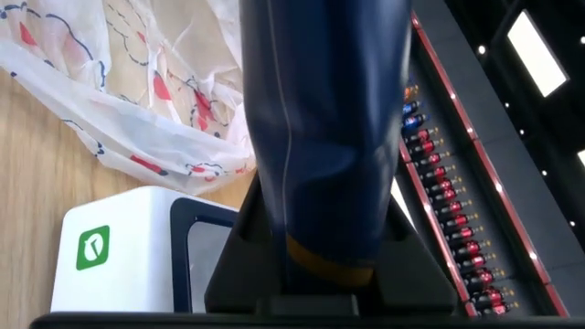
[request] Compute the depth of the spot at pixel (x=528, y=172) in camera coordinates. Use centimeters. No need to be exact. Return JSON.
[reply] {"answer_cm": 186}
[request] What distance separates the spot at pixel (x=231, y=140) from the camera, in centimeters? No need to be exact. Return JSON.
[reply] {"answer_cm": 34}
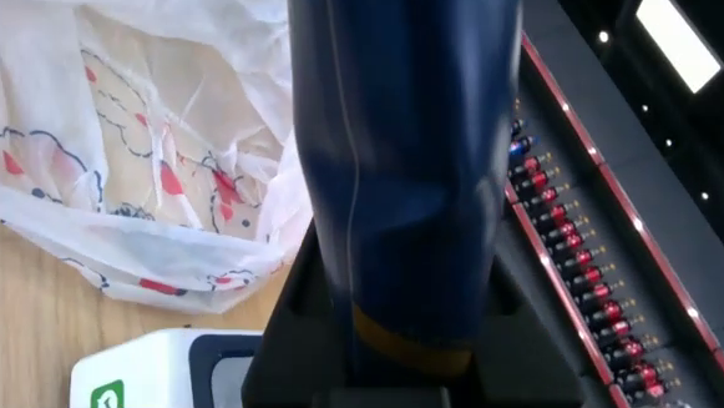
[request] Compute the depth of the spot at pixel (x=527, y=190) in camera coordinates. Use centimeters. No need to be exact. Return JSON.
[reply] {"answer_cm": 197}
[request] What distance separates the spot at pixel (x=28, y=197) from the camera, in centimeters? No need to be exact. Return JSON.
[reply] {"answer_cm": 19}
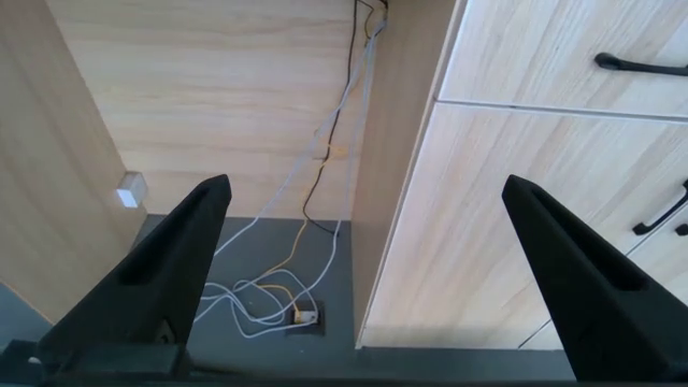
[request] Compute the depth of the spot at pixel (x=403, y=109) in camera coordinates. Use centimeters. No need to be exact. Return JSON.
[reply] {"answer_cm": 55}
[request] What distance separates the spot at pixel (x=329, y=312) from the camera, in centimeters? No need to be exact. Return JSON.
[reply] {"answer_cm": 109}
